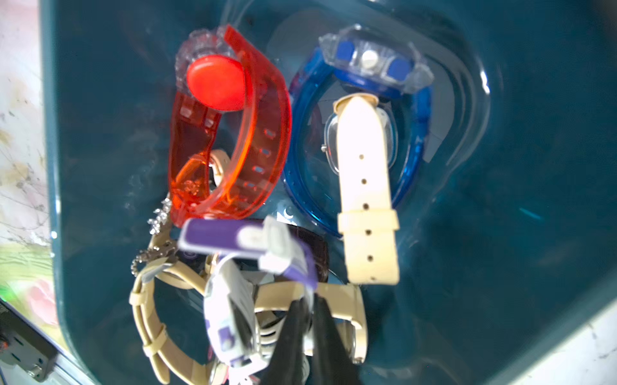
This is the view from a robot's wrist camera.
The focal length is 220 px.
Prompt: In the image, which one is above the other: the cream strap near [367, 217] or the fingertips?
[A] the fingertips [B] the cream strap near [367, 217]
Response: [B] the cream strap near [367, 217]

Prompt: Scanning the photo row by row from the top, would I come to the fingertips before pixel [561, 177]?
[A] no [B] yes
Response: [A] no

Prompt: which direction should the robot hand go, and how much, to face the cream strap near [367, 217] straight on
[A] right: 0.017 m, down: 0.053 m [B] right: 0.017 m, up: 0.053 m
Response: [B] right: 0.017 m, up: 0.053 m

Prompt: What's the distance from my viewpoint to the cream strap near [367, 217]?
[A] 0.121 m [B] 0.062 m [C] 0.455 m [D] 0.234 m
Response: [B] 0.062 m

